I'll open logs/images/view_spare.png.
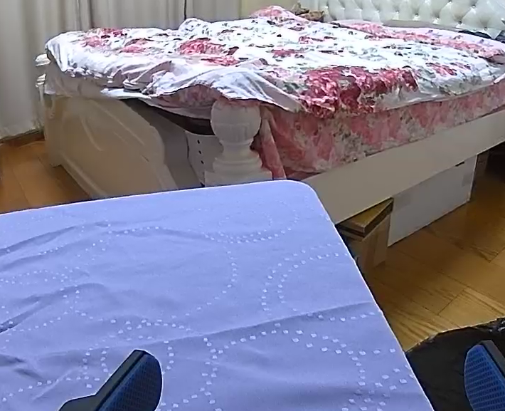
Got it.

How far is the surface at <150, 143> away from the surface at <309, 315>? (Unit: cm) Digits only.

86.5

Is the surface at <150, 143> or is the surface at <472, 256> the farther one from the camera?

surface at <472, 256>

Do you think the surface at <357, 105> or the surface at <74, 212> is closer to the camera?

surface at <74, 212>

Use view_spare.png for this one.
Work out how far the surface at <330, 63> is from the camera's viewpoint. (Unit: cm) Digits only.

104.8

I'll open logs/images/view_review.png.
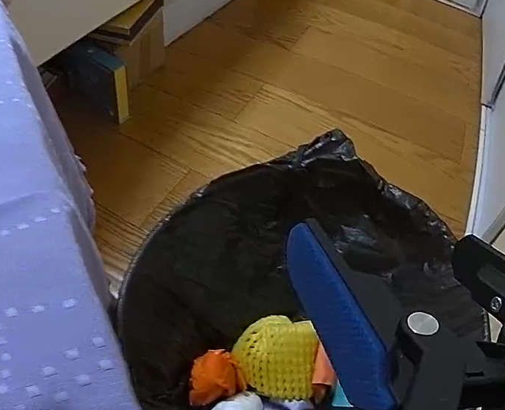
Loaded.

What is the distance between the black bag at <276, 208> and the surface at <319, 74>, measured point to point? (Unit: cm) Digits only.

95.5

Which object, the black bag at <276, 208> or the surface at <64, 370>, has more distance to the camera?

black bag at <276, 208>

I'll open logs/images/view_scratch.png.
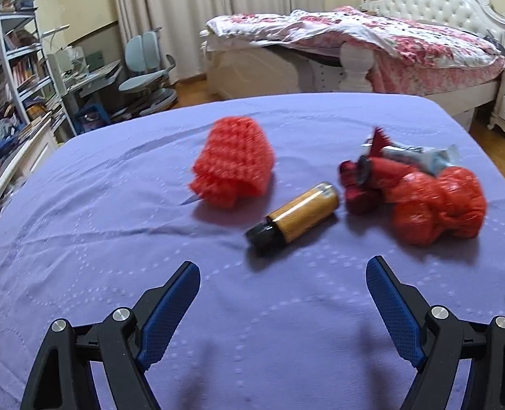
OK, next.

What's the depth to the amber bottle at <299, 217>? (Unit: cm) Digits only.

15.8

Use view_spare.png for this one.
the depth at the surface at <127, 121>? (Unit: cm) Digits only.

118.6

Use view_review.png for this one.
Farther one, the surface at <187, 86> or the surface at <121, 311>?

surface at <187, 86>

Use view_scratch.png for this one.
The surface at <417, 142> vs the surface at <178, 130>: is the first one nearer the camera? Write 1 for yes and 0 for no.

1

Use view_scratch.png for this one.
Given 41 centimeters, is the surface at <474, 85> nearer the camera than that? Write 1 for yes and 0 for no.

0

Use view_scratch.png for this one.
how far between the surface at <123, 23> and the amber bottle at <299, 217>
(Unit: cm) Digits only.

278.1

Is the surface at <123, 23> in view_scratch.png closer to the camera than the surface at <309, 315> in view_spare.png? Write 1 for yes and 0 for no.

0

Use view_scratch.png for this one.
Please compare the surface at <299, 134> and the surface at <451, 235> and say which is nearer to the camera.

surface at <451, 235>

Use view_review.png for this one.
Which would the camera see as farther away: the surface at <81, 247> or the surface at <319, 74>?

surface at <319, 74>

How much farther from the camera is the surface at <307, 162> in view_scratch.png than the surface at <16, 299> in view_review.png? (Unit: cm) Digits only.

8.3

